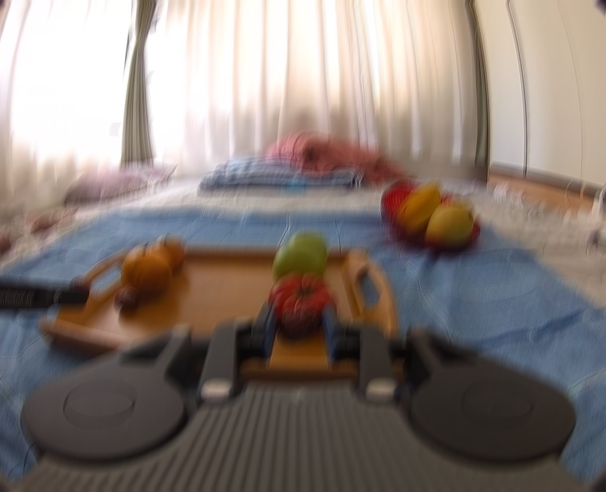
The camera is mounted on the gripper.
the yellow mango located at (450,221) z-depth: 18 in
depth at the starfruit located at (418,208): 21 in
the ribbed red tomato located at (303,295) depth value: 10 in
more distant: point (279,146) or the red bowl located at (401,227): point (279,146)
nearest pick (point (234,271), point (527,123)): point (234,271)
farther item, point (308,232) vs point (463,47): point (463,47)
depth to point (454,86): 57 in
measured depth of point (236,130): 65 in
